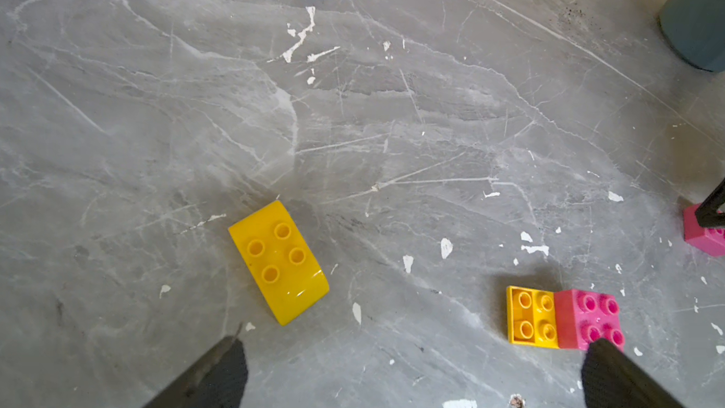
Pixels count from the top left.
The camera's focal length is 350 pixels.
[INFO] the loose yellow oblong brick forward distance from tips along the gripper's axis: 8.9 cm
